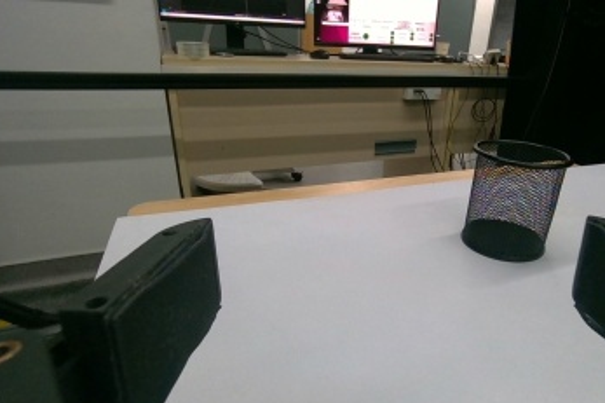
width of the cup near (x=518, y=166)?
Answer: approx. 0.076 m
